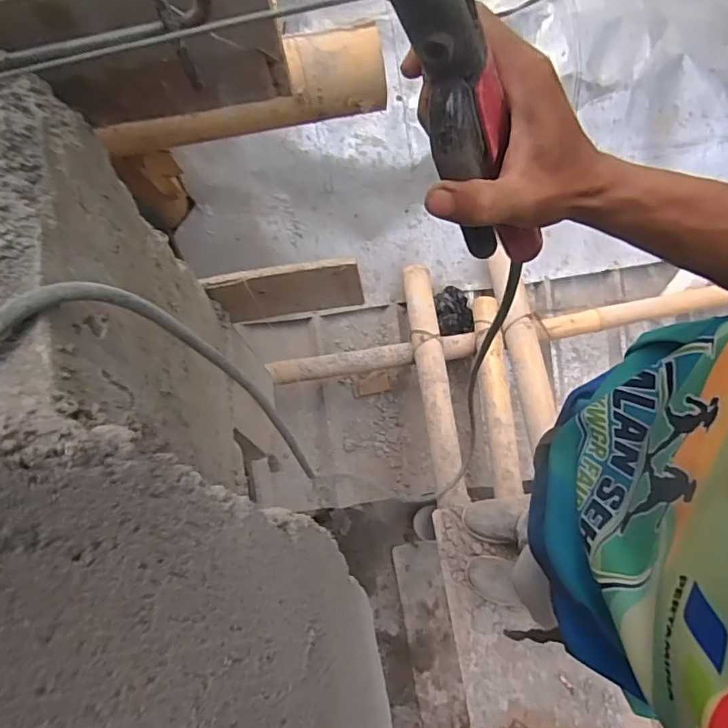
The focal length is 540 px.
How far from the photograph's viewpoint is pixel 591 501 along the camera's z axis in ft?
1.219

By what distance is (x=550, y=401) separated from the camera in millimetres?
1518

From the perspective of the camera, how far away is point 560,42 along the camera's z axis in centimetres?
152.5

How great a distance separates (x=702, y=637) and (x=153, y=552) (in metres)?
0.198

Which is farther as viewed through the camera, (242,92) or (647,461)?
(242,92)

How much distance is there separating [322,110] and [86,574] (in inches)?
30.97

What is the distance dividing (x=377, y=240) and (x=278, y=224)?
30.5 cm

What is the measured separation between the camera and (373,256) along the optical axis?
1.721m

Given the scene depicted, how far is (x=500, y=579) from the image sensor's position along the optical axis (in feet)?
4.098

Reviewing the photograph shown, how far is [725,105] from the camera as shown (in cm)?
160.8

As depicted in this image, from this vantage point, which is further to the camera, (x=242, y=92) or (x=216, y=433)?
(x=216, y=433)

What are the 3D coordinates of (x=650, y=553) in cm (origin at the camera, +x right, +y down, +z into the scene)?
(15.9, 10.5, 28.1)

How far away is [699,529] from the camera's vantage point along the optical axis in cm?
22.3

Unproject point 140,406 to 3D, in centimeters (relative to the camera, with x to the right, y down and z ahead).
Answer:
(-16.7, 3.3, 41.6)

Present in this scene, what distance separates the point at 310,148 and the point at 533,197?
1.341 meters

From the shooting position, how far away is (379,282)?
1766mm

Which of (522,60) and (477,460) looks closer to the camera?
(522,60)

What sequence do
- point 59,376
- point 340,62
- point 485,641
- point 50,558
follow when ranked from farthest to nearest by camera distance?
point 485,641, point 340,62, point 59,376, point 50,558

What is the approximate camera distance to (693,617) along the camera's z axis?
0.650ft

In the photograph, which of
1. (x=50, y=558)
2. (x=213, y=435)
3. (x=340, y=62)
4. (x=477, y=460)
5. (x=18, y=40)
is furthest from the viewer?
(x=477, y=460)

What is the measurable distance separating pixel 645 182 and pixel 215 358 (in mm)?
349

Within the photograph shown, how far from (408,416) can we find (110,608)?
1.696m

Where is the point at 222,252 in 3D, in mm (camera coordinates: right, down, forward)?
(-427, -333, 1699)
